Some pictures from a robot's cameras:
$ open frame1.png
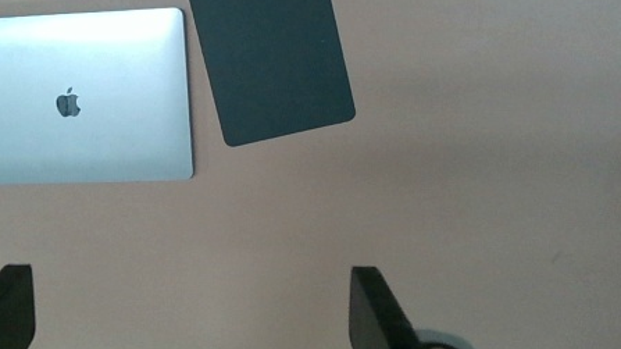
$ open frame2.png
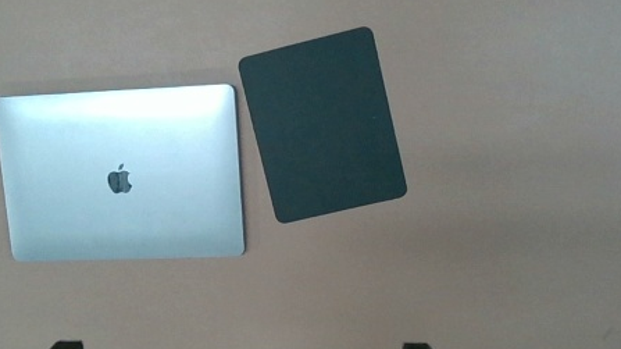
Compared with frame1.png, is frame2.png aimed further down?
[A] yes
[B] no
[B]
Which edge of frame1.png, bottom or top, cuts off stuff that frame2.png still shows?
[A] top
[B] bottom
[A]
